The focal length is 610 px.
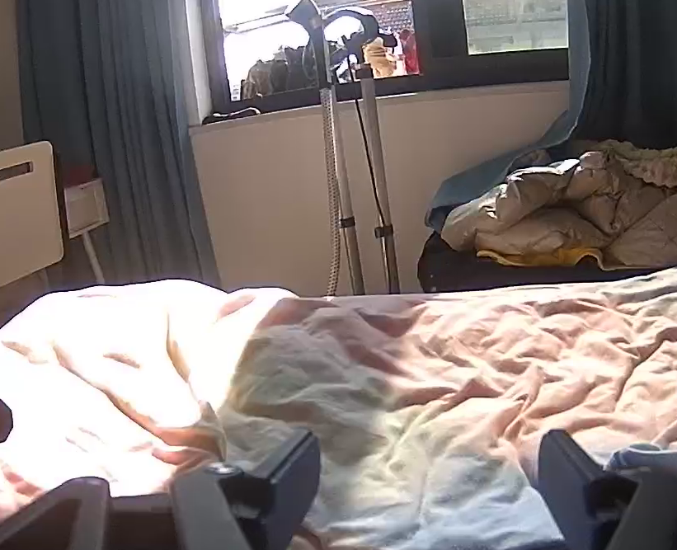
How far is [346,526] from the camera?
1.238 ft

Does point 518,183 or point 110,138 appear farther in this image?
point 110,138

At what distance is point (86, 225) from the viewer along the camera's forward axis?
1924 millimetres

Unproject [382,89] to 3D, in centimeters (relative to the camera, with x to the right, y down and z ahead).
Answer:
(12.9, -59.3, 190.5)

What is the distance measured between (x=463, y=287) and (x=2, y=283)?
117.0 centimetres

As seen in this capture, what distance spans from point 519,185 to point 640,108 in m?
0.576

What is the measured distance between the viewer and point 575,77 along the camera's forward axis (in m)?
1.528

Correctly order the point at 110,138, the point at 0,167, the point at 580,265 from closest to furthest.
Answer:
the point at 580,265, the point at 0,167, the point at 110,138

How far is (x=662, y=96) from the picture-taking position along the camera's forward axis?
1491 millimetres

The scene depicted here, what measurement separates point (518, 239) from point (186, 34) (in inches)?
53.43

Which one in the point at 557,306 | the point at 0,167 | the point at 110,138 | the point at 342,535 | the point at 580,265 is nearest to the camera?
the point at 342,535

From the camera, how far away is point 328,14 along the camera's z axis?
146.3cm

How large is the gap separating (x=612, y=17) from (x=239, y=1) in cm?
127.9

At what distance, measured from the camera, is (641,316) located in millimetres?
592

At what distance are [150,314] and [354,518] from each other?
410mm

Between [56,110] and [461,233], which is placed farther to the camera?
[56,110]

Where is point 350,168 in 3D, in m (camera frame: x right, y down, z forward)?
(0.029, -0.297, 1.708)

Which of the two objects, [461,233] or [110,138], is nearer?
[461,233]

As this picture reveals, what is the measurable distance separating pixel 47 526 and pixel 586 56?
1.676 m

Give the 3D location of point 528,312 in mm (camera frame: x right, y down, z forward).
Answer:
(205, 41, 643)

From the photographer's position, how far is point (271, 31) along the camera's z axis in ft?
6.833

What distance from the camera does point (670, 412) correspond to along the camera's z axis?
16.93 inches

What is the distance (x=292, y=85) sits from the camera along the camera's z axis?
2.080 metres
